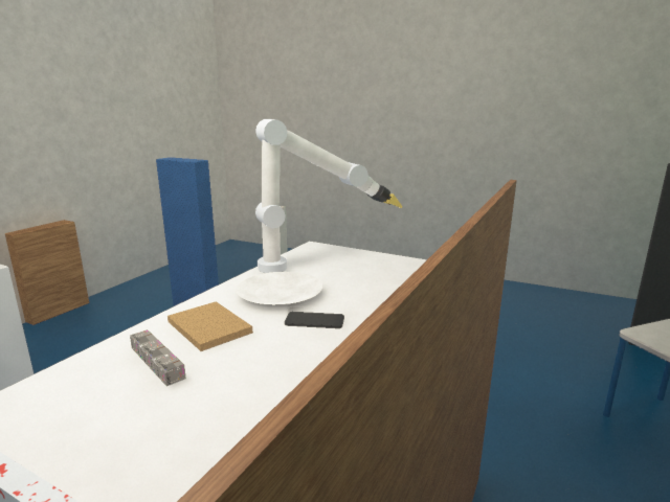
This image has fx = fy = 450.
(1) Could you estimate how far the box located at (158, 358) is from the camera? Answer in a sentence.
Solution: From the lens, the box located at (158, 358) is about 3 ft away.
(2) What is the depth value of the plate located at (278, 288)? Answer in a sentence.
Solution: The plate located at (278, 288) has a depth from the camera of 5 ft.
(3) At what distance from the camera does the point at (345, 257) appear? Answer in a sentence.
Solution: The camera sees the point at (345, 257) at a depth of 6 ft.
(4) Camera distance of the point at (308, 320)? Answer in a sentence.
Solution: From where the picture was taken, the point at (308, 320) is about 4 ft away.
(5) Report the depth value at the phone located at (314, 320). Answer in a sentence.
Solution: Relative to the camera, the phone located at (314, 320) sits at a depth of 4 ft.
